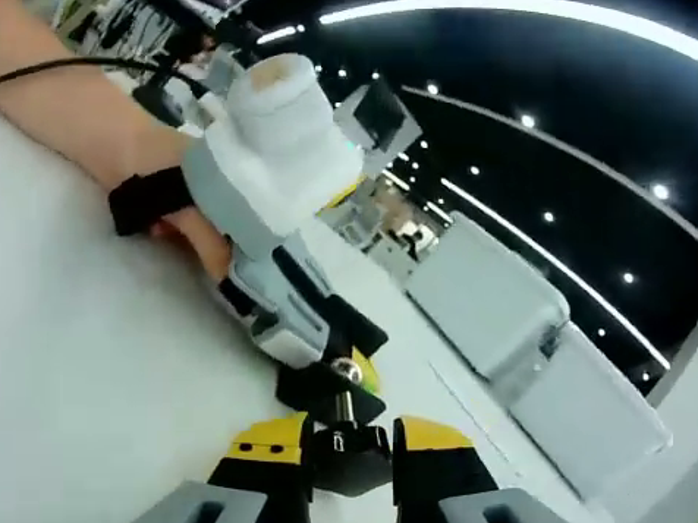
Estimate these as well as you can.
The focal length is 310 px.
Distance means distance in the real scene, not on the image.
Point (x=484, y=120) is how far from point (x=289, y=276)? Around 441.5 cm
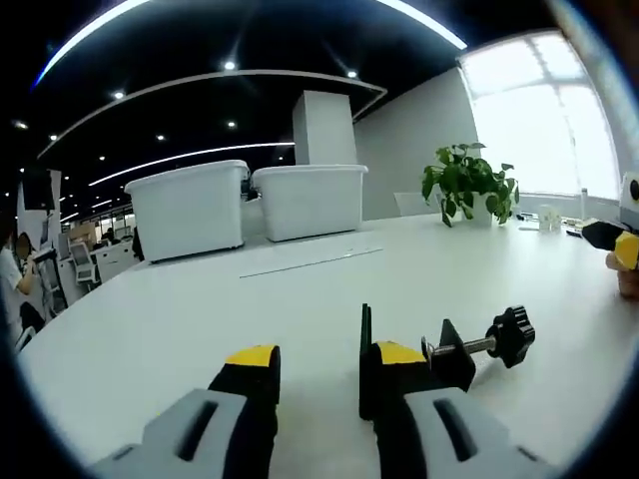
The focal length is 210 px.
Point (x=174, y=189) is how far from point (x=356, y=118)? Around 431.3 cm
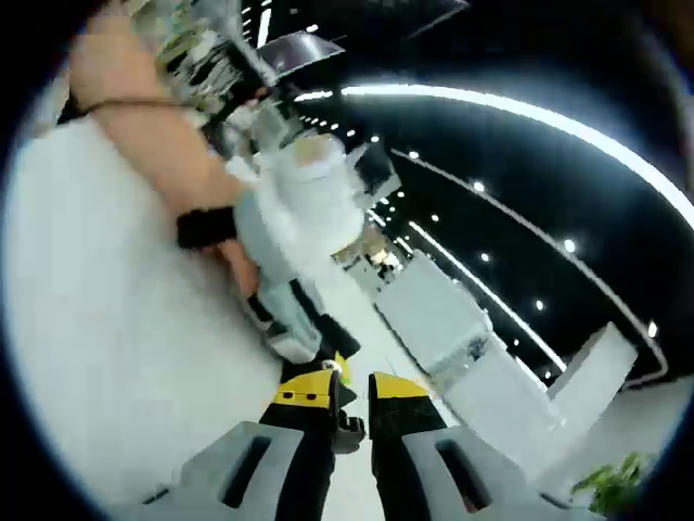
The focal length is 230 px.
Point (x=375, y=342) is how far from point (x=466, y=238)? Around 461.5 cm
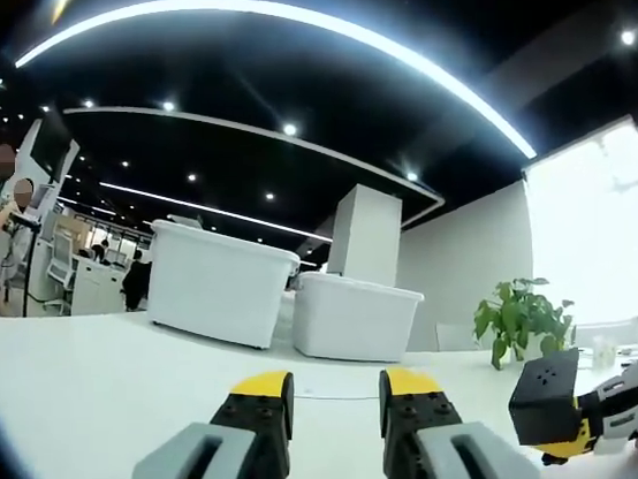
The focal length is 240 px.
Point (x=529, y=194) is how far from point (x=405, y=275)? Around 258.3 cm
